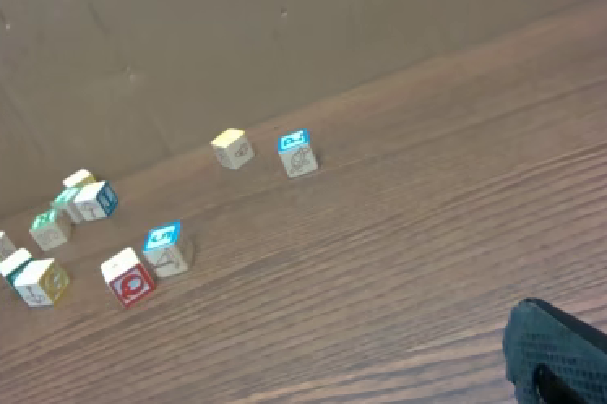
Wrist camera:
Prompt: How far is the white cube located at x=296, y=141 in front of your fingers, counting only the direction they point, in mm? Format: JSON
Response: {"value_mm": 367}

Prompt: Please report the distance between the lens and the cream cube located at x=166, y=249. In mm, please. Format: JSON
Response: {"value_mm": 427}

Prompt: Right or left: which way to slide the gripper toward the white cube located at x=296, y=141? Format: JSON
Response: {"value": "right"}

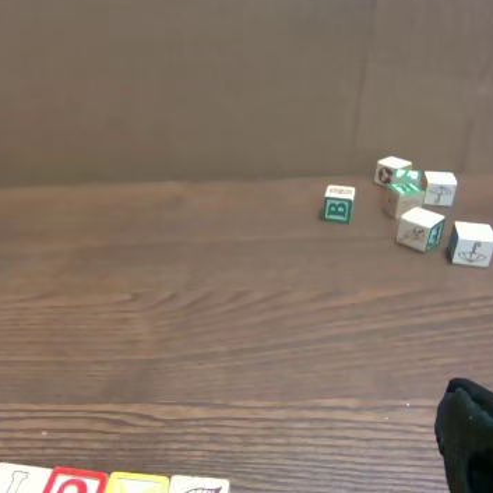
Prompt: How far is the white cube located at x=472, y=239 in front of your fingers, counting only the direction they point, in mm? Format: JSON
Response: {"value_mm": 287}

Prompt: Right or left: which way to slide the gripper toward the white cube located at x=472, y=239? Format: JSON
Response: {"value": "right"}

